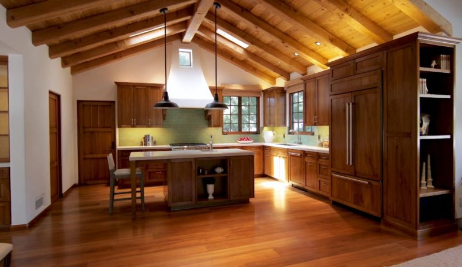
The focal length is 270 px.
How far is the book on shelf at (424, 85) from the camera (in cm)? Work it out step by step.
Endpoints: (423, 78), (424, 94)
True size ≈ 20.2 cm
Apparent size = sqrt((424 - 423)^2 + (94 - 78)^2) = 16 px
Distance = focal length * true size / apparent size = 270 * 20.2 / 16 = 340.9 cm
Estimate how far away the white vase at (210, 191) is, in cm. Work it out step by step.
Endpoints: (210, 184), (210, 199)
True size ≈ 26.8 cm
Apparent size = 199 - 184 = 15 px
Distance = focal length * true size / apparent size = 270 * 26.8 / 15 = 482.4 cm
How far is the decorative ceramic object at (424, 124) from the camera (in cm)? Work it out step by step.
Endpoints: (425, 113), (424, 135)
True size ≈ 28.6 cm
Apparent size = sqrt((425 - 424)^2 + (135 - 113)^2) = 22 px
Distance = focal length * true size / apparent size = 270 * 28.6 / 22 = 351.0 cm
